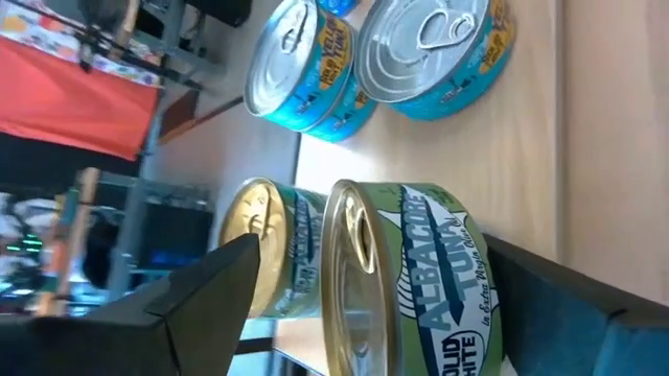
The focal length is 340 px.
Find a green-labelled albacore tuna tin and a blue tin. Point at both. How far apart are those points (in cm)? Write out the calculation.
Green-labelled albacore tuna tin: at (275, 210), depth: about 18.9 cm
Blue tin: at (303, 57), depth: about 20.0 cm
Gap across the image: about 9.1 cm
Depth gap = 20.0 - 18.9 = 1.1 cm
Total distance = sqrt(gap across the image^2 + depth gap^2) = sqrt(9.1^2 + 1.1^2) = 9.2 cm
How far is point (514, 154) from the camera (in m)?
0.161
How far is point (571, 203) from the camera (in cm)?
17.8
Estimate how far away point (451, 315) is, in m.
0.085
